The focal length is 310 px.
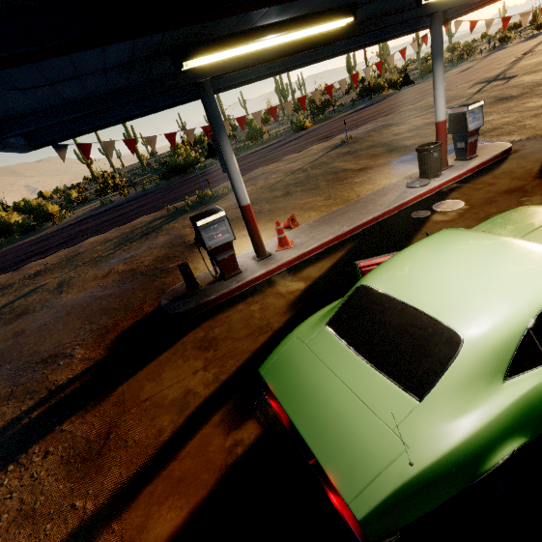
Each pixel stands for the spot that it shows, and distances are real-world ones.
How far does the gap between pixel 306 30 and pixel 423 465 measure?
5.55 metres

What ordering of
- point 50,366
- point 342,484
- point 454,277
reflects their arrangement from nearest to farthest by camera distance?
point 342,484 → point 454,277 → point 50,366

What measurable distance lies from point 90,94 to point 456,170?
912 cm

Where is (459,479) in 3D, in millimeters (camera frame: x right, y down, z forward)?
(1249, 1381, 2095)

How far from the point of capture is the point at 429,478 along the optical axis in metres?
2.03

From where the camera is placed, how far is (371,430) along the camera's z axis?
234 centimetres

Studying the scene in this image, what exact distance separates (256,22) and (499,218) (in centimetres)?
433

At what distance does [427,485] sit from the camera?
6.67 ft

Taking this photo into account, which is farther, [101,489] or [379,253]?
[379,253]

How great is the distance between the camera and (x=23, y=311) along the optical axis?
31.7ft

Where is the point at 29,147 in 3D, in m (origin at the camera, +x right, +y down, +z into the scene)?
(-5.17, -2.65, 6.50)

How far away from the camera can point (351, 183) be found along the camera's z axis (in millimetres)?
11154

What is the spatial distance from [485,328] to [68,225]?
82.6ft

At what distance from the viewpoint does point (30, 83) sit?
3.42 m

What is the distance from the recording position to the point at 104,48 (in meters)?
3.13

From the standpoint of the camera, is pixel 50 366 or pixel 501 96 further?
pixel 501 96

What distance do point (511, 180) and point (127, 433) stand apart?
386 inches

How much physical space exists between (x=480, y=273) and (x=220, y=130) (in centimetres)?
528

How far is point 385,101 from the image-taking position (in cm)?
2725

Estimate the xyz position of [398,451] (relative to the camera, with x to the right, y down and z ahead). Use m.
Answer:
(0.87, 1.23, 2.15)

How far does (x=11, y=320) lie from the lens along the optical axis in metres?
9.35

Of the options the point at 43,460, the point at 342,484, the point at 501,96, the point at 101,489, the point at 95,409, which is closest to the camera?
the point at 342,484

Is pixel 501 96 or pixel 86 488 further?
pixel 501 96
